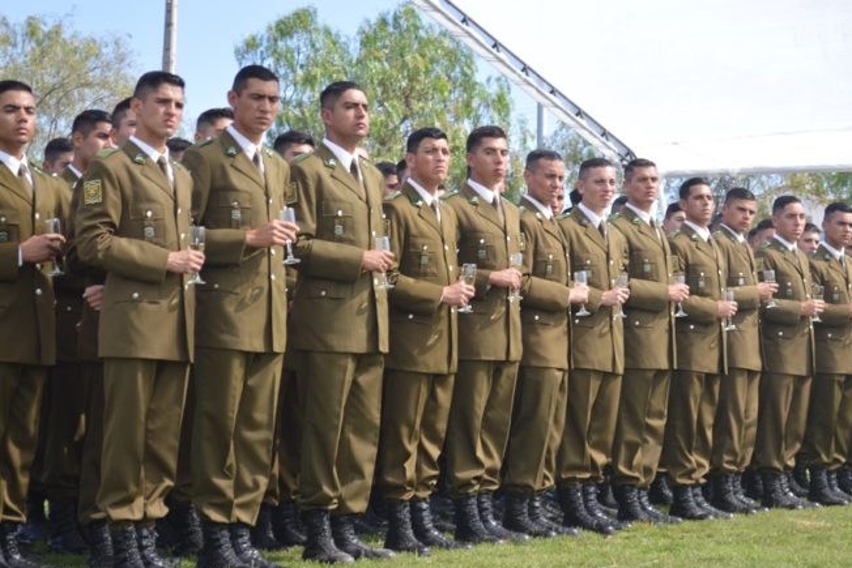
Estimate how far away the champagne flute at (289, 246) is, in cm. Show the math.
Edge pixels: (286, 206), (291, 265)
Actual size ≈ 21.0 cm
Size in pixels = √((291 − 286)² + (265 − 206)²) = 59 px
Focal length ≈ 2280 px
Distance = focal length × actual size ÷ size in pixels = 2280 × 21.0 ÷ 59 = 811.5 cm
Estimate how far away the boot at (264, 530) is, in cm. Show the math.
Edge pixels: (263, 504), (270, 551)
Actual size ≈ 19.2 cm
Size in pixels = √((270 − 263)² + (551 − 504)²) = 48 px
Distance = focal length × actual size ÷ size in pixels = 2280 × 19.2 ÷ 48 = 912.0 cm
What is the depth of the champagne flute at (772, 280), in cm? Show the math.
Edge pixels: (769, 268), (773, 306)
Actual size ≈ 20.0 cm
Size in pixels = √((773 − 769)² + (306 − 268)²) = 38 px
Distance = focal length × actual size ÷ size in pixels = 2280 × 20.0 ÷ 38 = 1200.0 cm
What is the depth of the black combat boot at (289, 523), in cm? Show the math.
Edge pixels: (281, 502), (293, 546)
Actual size ≈ 18.7 cm
Size in pixels = √((293 − 281)² + (546 − 502)²) = 46 px
Distance = focal length × actual size ÷ size in pixels = 2280 × 18.7 ÷ 46 = 926.9 cm
